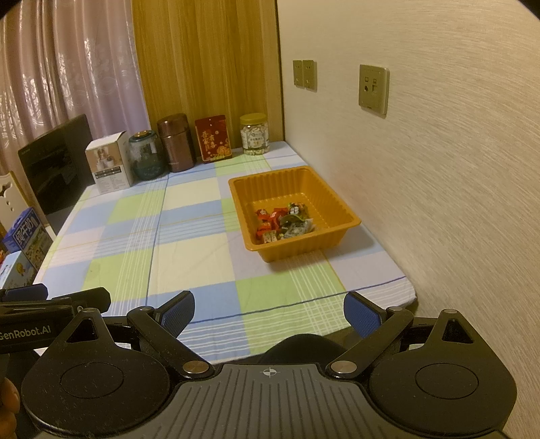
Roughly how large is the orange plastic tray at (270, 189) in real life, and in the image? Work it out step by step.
Real span ~ 21.1 cm
Edge pixels: (239, 223), (340, 198)
Span in pixels = sqrt((340 - 239)**2 + (223 - 198)**2) = 104 px
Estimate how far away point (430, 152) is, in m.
0.295
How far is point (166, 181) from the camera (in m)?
0.789
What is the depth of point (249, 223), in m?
0.518
